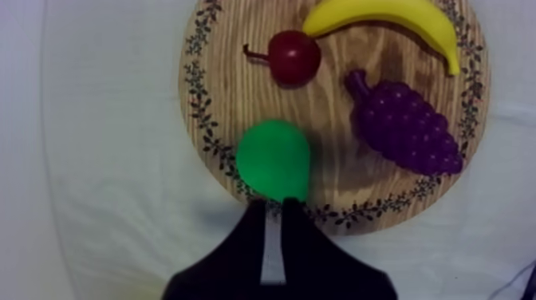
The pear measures seven centimetres across.
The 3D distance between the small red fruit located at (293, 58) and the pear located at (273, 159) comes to nine centimetres.
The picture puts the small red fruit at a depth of twenty-five centimetres.
